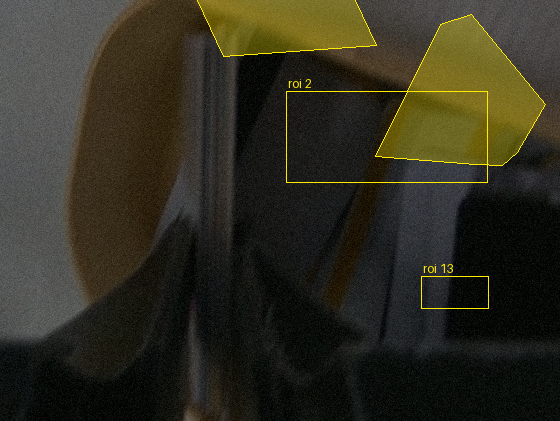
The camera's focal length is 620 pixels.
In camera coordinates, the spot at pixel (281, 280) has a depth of 4 in.
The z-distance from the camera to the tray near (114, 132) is 7 in.
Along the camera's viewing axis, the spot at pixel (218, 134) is 5 in out.
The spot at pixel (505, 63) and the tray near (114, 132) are 4 in apart.
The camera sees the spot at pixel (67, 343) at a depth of 3 in.
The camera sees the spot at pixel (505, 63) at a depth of 6 in.
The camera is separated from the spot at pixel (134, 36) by 6 in.
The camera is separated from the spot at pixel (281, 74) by 6 in.
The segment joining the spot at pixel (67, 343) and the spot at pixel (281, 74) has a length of 4 in.
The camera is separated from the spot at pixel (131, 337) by 3 in.
